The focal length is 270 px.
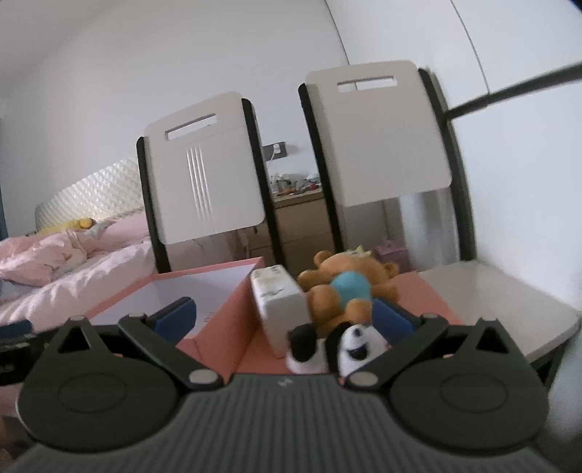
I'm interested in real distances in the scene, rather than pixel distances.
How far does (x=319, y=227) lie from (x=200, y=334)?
0.852 meters

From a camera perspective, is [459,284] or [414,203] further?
[414,203]

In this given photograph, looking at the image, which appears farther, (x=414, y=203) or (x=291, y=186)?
(x=291, y=186)

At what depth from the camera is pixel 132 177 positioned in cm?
143.4

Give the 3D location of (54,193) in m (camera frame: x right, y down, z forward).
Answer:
(-1.883, -0.348, 1.629)

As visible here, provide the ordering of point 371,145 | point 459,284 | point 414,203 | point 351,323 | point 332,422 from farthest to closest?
point 414,203 → point 371,145 → point 459,284 → point 351,323 → point 332,422

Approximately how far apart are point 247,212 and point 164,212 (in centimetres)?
22.7

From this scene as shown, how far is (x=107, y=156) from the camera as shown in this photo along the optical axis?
1530 millimetres

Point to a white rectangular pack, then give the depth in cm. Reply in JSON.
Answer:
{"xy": [278, 309], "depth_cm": 32.0}

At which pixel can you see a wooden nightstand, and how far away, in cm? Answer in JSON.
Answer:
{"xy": [298, 222], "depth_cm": 107.4}

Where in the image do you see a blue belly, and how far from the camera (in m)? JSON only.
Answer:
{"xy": [346, 287], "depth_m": 0.359}

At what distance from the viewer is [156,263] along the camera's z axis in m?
0.668

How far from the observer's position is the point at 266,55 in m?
1.333

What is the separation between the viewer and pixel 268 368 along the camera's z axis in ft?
1.025

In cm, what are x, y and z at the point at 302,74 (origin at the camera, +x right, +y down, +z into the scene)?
(11.3, -91.0, 133.9)

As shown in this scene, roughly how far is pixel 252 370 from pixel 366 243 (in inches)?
50.71

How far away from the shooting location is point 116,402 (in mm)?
41

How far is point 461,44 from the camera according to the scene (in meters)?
0.358

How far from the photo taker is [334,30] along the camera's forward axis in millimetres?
1254

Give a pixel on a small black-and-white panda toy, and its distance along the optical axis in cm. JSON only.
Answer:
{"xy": [343, 346], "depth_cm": 25.3}

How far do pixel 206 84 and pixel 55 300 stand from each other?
57.13 inches
